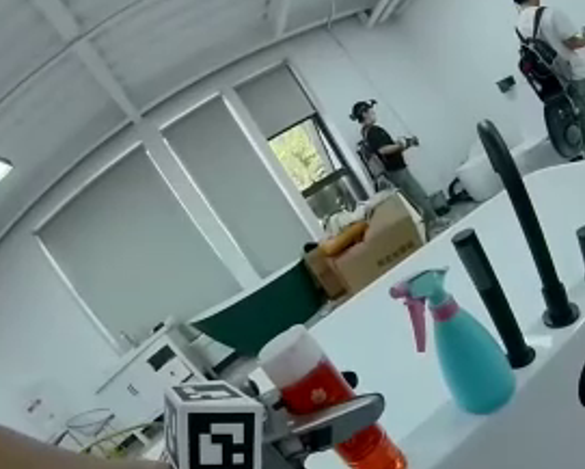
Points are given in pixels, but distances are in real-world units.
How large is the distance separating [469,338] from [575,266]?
33.8cm

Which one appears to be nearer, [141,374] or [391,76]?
[141,374]

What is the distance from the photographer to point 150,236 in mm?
3606

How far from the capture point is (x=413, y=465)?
27.5 cm

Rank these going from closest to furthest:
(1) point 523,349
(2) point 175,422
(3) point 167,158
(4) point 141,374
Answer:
1. (2) point 175,422
2. (1) point 523,349
3. (4) point 141,374
4. (3) point 167,158

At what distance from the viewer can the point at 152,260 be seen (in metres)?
3.596

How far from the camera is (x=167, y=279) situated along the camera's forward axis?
3599mm

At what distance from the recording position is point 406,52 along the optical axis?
3.860 m

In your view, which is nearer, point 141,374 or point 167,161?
point 141,374

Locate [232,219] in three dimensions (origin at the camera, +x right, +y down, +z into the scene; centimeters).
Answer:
(-64.6, -16.9, 371.8)

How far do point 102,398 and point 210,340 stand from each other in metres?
1.240

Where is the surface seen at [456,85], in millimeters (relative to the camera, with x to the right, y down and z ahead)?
(1768, -1842, 3554)

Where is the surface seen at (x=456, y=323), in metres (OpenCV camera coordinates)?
(0.156, 0.080, 0.280)

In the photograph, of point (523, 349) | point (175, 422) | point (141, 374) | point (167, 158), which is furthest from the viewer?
point (167, 158)

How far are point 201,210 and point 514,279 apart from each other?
3.445m

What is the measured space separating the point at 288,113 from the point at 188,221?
5.176ft

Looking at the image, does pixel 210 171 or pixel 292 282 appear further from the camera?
pixel 210 171

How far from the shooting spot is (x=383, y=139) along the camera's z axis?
11.078 ft

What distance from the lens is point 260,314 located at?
2.916 m

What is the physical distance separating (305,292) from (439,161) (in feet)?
7.616

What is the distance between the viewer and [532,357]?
0.971 feet

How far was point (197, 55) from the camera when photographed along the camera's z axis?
3.391 m

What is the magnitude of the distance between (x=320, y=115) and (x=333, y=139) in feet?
0.981
